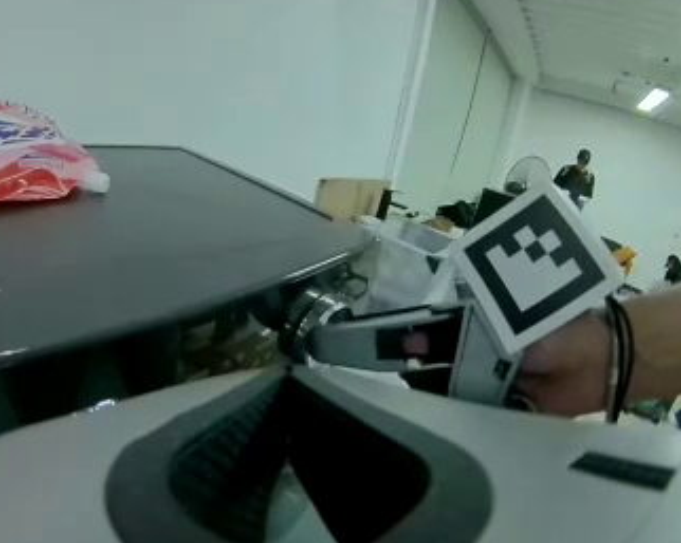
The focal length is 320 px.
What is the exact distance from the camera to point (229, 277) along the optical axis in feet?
0.646

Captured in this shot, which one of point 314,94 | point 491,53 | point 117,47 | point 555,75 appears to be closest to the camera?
point 117,47

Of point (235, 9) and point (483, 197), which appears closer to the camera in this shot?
point (235, 9)

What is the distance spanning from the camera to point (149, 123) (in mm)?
696

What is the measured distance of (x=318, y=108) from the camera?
1170mm

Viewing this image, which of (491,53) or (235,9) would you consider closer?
(235,9)

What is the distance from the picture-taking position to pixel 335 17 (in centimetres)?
100.6

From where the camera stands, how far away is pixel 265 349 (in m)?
0.222

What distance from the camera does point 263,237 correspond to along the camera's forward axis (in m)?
0.265

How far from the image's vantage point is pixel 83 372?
119 millimetres

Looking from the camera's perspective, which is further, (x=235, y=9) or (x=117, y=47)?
(x=235, y=9)

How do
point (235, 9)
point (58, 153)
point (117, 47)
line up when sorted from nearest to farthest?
point (58, 153) → point (117, 47) → point (235, 9)

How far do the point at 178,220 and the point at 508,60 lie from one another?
4.693 metres

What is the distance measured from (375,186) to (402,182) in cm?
78.1

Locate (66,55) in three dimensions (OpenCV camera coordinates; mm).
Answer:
(-616, -478, 448)

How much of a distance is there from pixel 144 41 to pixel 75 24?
0.605ft

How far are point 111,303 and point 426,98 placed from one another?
2530mm

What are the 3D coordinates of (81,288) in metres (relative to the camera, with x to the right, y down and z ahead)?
(-0.139, 0.015, 0.141)

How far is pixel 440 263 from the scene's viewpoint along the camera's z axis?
1395mm

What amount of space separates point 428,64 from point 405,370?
244.3 cm

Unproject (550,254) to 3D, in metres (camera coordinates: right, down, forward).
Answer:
(0.101, -0.005, 0.146)

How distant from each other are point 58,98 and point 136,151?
34.2 cm

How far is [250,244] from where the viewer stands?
0.811ft
